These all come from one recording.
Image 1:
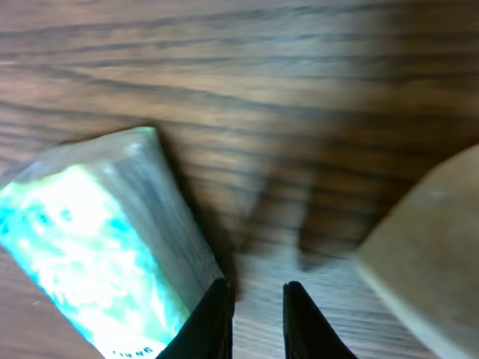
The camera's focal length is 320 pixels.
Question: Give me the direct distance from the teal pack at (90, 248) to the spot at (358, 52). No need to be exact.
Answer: 0.08 metres.

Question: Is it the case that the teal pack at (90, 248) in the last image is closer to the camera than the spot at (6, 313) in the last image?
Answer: Yes.

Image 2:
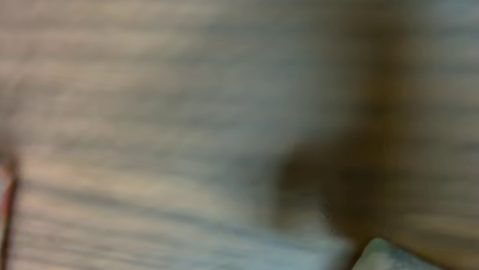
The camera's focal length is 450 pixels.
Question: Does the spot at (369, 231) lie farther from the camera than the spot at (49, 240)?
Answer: No.

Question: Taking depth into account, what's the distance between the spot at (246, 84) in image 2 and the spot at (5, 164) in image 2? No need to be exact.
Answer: 0.07 metres.

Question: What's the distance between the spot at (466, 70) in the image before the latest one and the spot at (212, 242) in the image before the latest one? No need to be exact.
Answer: 0.09 metres.

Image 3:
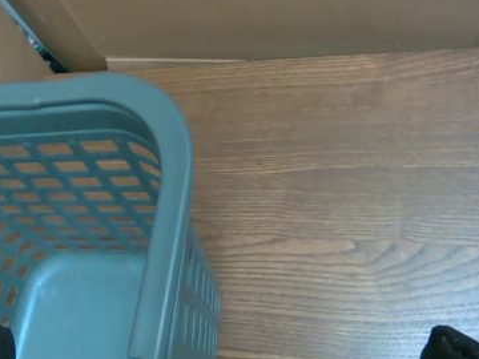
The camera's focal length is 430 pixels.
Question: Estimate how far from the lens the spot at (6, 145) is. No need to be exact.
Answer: 0.29 metres.

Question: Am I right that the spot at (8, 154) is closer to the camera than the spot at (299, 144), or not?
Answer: Yes.

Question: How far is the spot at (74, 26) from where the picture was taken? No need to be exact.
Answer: 0.65 metres.

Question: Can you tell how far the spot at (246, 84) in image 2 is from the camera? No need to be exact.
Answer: 0.11 metres.

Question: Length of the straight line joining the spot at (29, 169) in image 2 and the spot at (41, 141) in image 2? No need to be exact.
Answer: 0.01 metres.

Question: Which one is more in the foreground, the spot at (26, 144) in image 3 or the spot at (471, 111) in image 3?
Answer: The spot at (26, 144) in image 3.

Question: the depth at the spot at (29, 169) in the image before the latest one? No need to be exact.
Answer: 0.13 metres.

